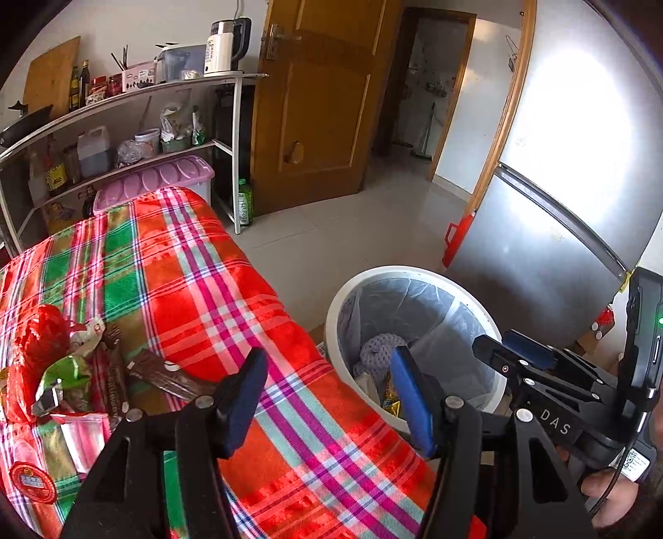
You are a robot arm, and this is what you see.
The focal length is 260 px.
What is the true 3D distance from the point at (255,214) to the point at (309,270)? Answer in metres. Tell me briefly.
Roughly 0.46 metres in a straight line.
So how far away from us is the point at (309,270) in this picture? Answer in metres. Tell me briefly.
I'd estimate 1.03 metres.
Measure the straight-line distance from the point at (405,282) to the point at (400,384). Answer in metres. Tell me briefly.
Somewhere around 0.28 metres.
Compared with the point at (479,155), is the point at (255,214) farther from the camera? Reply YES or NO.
NO
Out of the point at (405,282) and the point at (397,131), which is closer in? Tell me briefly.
The point at (405,282), by the look of it.
